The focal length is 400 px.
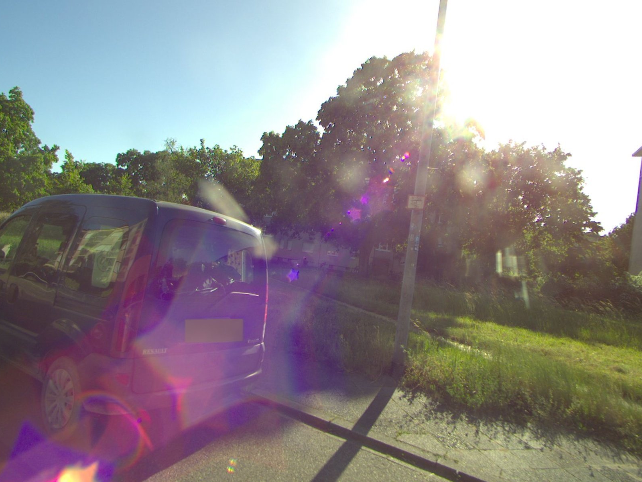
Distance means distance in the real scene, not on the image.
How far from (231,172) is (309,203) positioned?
18.3 meters

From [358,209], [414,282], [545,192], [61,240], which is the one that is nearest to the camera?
[61,240]

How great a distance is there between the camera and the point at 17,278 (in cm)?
322

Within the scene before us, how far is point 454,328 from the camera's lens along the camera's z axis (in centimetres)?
940

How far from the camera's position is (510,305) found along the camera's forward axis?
13.0m

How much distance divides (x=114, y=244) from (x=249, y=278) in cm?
108

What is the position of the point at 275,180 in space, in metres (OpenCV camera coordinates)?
(-3.27, -4.20, 28.52)

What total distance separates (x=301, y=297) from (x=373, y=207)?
46.6 ft

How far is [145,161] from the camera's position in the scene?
7142 centimetres

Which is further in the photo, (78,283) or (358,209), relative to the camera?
(358,209)

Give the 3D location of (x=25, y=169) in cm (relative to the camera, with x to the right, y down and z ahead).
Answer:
(-3022, -701, 3986)

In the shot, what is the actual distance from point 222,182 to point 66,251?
41810mm

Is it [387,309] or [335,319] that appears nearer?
[335,319]

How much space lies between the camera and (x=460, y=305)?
13148 millimetres

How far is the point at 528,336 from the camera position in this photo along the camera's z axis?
9757 millimetres

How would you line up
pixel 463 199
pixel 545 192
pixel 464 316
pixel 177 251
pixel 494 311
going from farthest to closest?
pixel 545 192 → pixel 463 199 → pixel 494 311 → pixel 464 316 → pixel 177 251

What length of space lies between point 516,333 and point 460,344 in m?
2.98

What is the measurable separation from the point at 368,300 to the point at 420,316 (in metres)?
3.09

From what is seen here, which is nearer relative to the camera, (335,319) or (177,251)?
(177,251)

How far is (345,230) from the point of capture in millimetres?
29267

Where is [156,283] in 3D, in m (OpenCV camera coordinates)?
(-1.13, 0.28, 2.68)

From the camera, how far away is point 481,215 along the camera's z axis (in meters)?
25.9

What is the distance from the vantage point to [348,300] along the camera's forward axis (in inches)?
516
